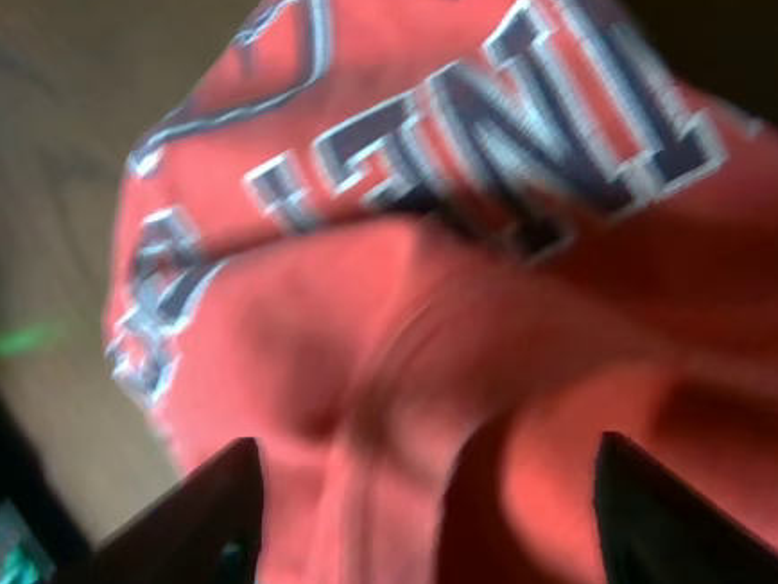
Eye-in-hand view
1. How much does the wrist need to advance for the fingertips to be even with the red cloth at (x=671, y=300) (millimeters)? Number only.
19
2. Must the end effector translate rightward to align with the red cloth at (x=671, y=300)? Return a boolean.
true
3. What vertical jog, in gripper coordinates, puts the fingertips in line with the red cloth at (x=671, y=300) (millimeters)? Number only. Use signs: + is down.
-24
